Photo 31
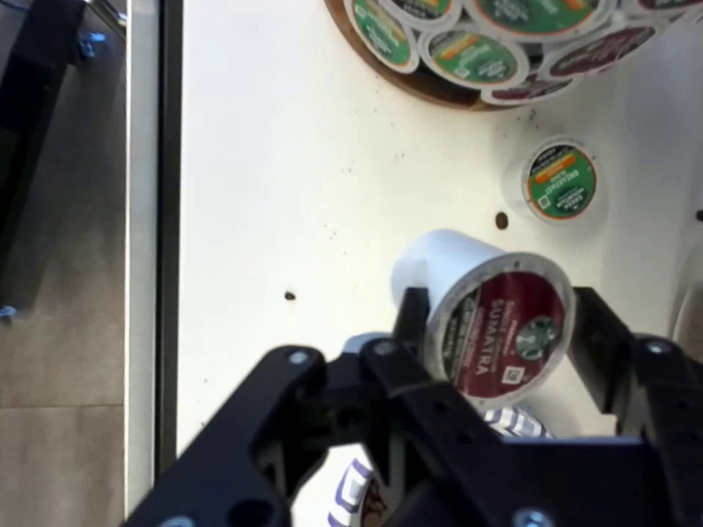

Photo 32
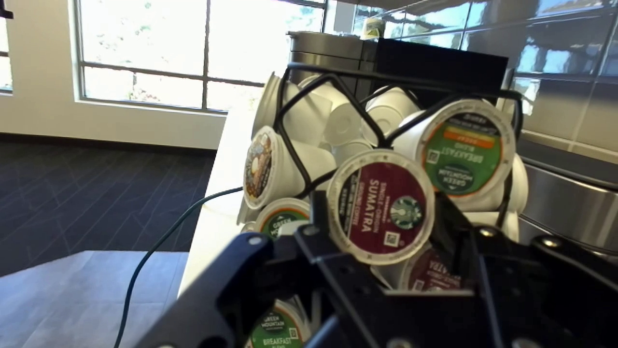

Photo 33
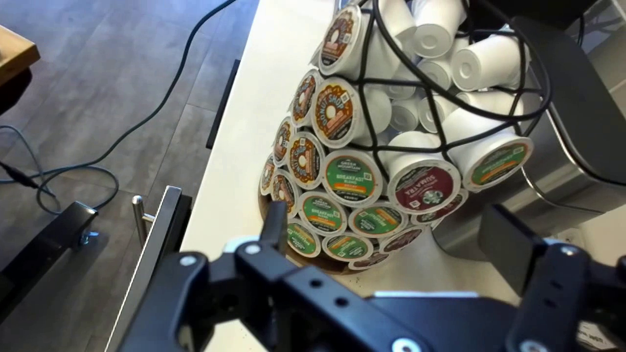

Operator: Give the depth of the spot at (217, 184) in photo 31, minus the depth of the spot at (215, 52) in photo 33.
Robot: -142.5 centimeters
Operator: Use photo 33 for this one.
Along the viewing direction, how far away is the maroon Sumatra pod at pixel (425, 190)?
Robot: 25.1 centimeters
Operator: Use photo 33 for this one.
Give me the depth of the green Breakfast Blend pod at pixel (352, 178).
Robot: 27.5 centimeters
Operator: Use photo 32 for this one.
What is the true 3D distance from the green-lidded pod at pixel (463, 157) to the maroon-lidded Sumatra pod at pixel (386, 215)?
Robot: 6.6 centimeters
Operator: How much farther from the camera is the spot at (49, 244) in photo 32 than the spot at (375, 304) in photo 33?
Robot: 192.6 centimeters
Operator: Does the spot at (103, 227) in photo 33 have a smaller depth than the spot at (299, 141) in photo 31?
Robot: nope
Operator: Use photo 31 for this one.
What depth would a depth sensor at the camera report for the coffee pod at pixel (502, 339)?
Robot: 15.4 centimeters
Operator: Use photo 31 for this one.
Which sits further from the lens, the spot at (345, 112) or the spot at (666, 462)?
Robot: the spot at (345, 112)
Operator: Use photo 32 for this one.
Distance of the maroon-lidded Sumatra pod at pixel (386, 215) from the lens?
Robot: 15.4 centimeters
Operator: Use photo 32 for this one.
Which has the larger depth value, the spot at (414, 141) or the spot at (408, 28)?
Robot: the spot at (408, 28)
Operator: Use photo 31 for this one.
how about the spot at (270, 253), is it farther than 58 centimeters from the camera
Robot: nope
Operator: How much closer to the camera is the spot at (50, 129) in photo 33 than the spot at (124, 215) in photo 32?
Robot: 119.0 centimeters
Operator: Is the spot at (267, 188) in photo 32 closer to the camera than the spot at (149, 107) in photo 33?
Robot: yep
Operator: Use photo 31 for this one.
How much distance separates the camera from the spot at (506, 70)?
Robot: 23.2 centimeters
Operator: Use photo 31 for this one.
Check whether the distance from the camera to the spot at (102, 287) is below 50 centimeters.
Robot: nope
